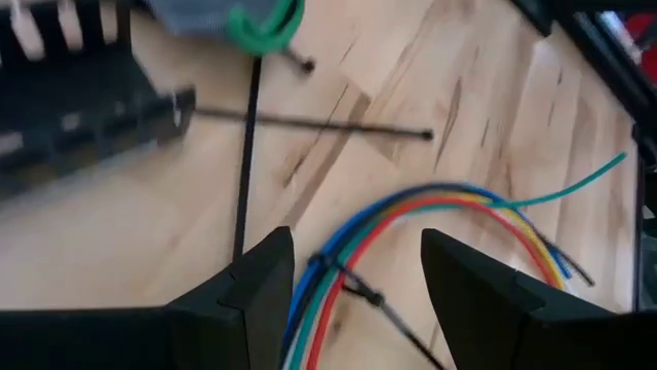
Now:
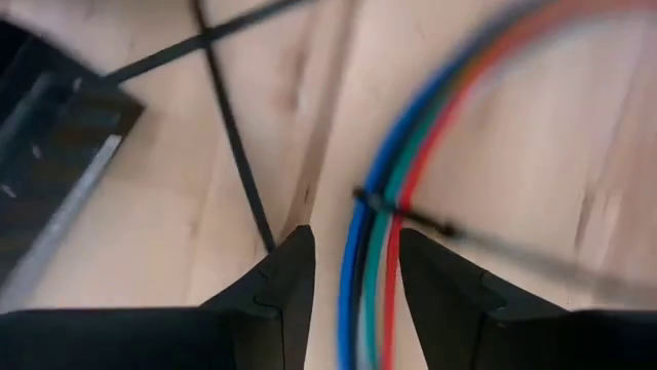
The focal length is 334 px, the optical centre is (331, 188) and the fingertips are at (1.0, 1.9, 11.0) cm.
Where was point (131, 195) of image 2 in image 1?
[135, 194]
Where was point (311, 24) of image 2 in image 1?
[313, 143]
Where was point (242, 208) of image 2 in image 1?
[224, 239]
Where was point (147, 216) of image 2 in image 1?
[139, 215]
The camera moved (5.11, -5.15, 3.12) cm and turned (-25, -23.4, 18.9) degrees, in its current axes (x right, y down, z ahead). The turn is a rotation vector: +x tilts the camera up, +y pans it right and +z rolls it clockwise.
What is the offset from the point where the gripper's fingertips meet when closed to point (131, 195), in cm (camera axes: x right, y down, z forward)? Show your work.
In image 1: (135, 194)
Lens distortion: small
Corrected for the turn = (135, 194) rotated by (25, 23.4, -18.9) degrees = (272, 89)
Parallax in x = 272 - 131 = 141 px
Pixels from centre = 272 - 331 = -59 px
Depth = (focal length * move right - pixels from centre * move ahead) / parallax = (334 * 5.11 - (-59) * 3.12) / 141 = (1706.74 - (-184.08)) / 141 = 1890.82 / 141 = 13.4 cm
Right of the camera = (x - centre x) * depth / focal length = (131 - 331) * 13.4 / 334 = -8.0 cm
Down from the camera = (y - centre y) * depth / focal length = (195 - 188) * 13.4 / 334 = 0.3 cm
From the fingertips = (right, down, depth) - fingertips = (-8.0, 0.3, 13.4) - (1.0, 1.9, 11.0) = (-9.0, -1.6, 2.4) cm
If I closed now, would that point be between the fingertips? no
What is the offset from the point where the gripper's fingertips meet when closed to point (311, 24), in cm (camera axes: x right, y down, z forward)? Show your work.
In image 1: (313, 143)
Lens distortion: small
Corrected for the turn = (313, 143) rotated by (25, 23.4, -18.9) degrees = (417, -49)
Parallax in x = 417 - 311 = 106 px
Pixels from centre = 417 - 331 = 86 px
Depth = (focal length * move right - pixels from centre * move ahead) / parallax = (334 * 5.11 - 86 * 3.12) / 106 = (1706.74 - 268.32) / 106 = 1438.42 / 106 = 13.6 cm
Right of the camera = (x - centre x) * depth / focal length = (311 - 331) * 13.6 / 334 = -0.8 cm
Down from the camera = (y - centre y) * depth / focal length = (24 - 188) * 13.6 / 334 = -6.7 cm
From the fingertips = (right, down, depth) - fingertips = (-0.8, -6.7, 13.6) - (1.0, 1.9, 11.0) = (-1.8, -8.6, 2.6) cm
If I closed now, would that point be between the fingertips? no
